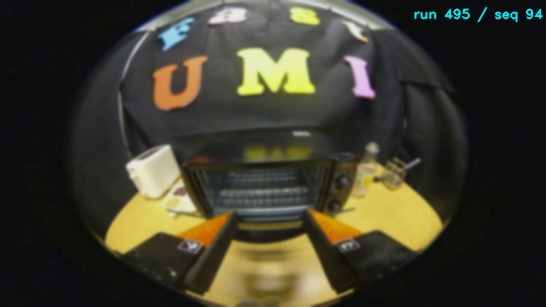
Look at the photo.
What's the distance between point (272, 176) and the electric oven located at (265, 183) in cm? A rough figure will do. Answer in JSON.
{"result_cm": 4}
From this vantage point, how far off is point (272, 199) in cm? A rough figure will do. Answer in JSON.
{"result_cm": 31}
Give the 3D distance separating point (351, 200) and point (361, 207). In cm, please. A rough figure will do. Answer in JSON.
{"result_cm": 4}
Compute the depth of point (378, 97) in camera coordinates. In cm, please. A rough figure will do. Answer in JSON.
{"result_cm": 50}
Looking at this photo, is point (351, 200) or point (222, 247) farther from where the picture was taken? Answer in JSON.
{"result": "point (351, 200)"}
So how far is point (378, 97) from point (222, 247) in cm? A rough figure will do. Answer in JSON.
{"result_cm": 87}
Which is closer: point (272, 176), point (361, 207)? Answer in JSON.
{"result": "point (361, 207)"}
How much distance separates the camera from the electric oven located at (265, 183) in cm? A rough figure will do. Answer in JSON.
{"result_cm": 37}
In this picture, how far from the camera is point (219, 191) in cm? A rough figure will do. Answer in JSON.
{"result_cm": 32}
